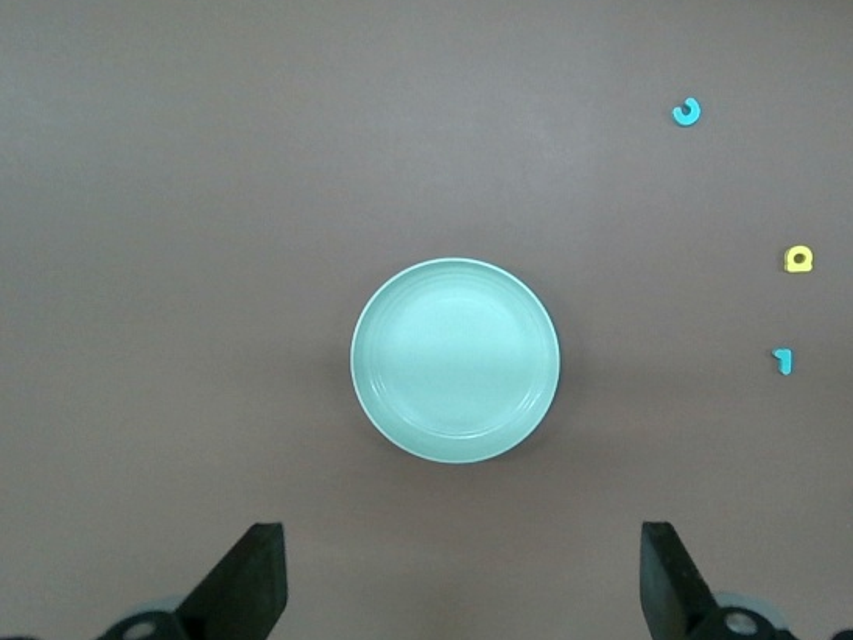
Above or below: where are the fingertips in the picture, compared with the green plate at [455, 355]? In the picture, the fingertips are below the green plate at [455, 355].
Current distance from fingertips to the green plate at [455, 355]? It's 42.8 cm.
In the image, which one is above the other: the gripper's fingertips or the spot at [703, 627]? The gripper's fingertips appear above the spot at [703, 627] in the image.
